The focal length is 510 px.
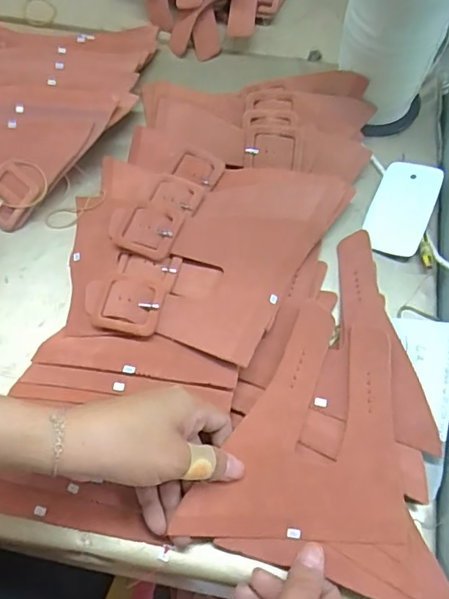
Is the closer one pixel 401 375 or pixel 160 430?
pixel 160 430

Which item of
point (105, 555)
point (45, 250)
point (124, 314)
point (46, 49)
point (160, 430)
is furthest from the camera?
point (46, 49)

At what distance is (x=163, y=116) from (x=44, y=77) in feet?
0.399

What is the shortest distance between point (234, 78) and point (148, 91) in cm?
10.0

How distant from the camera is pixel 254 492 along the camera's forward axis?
349 millimetres

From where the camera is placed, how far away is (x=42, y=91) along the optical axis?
19.45 inches

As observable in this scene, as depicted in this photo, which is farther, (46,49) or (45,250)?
(46,49)

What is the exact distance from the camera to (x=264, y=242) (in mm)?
434

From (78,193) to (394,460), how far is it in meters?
0.358

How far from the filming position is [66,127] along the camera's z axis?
0.479 m

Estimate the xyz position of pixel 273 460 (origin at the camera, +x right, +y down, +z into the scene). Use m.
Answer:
(0.035, 0.113, 0.360)

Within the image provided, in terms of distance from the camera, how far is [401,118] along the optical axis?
20.28 inches

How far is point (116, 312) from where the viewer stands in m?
0.393

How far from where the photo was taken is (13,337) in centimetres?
41.8

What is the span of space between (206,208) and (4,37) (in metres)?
0.342

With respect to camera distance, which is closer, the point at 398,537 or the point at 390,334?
the point at 398,537

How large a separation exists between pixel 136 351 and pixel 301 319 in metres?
0.132

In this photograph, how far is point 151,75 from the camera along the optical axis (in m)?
0.569

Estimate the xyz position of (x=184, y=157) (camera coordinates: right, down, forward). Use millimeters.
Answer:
(-36, -129, 464)

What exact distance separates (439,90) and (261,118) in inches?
8.96

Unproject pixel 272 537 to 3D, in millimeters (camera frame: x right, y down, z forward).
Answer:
(33, 161, 346)

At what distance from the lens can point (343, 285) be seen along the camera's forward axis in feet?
1.412

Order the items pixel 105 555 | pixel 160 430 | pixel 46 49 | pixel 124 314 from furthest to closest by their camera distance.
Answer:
1. pixel 46 49
2. pixel 124 314
3. pixel 105 555
4. pixel 160 430
